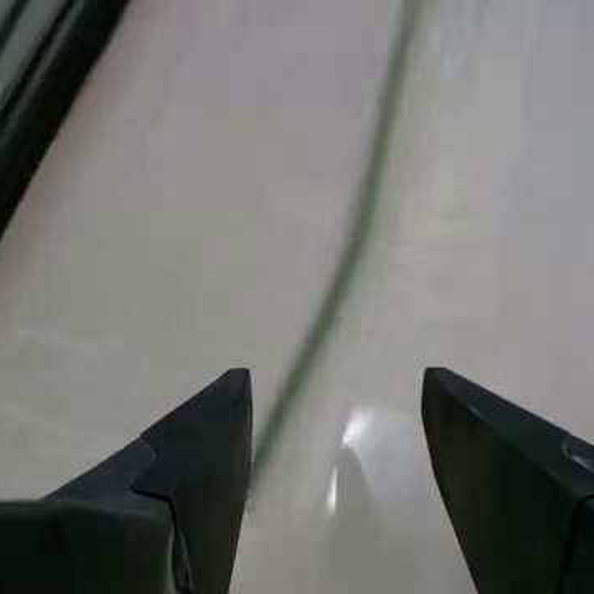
Tell me the sideways distance I'd have to cover to line up with the bare green stem seen at column 357, row 248.

right 16 mm

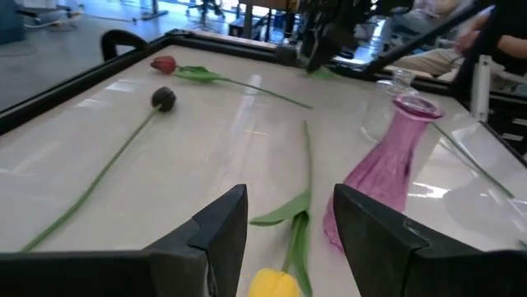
Tell me the sideways distance I'd have to cover to line up with the yellow tulip.

left 3 mm

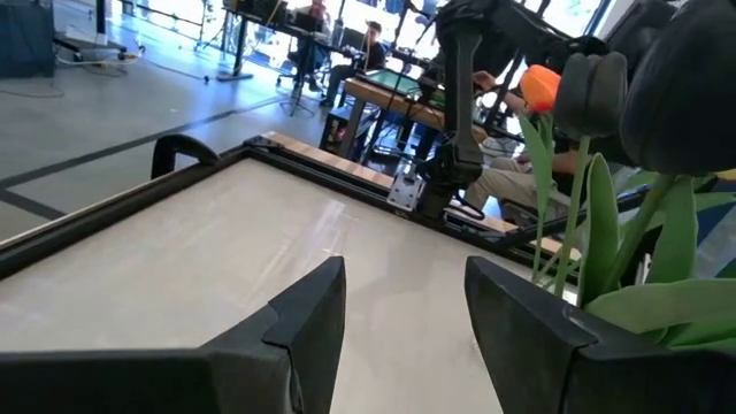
Tell me the sideways distance I'd have to cover to line up with the maroon heads seen at column 690, row 81.
A) right 69 mm
B) left 69 mm

A

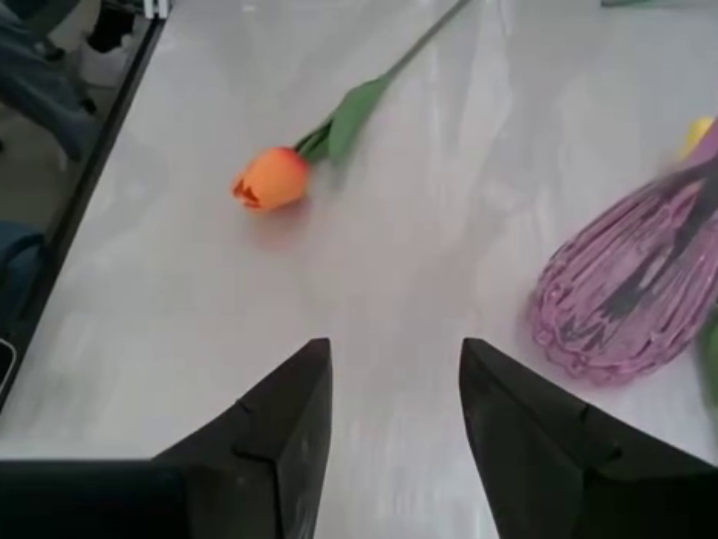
Tell me the sideways distance I'd have to cover to line up with the pink vase seen at column 651, row 276.
A) right 104 mm
B) left 104 mm

A

